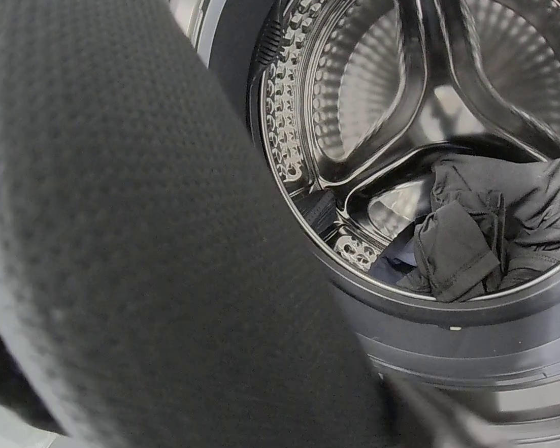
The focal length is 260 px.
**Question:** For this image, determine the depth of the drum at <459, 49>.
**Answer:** 10.2 in

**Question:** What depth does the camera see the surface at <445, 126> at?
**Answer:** 12.3 in

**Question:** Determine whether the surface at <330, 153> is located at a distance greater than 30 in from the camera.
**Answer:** no

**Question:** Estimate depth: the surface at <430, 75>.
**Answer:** 11.6 in

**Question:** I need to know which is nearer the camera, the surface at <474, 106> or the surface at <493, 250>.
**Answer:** the surface at <493, 250>

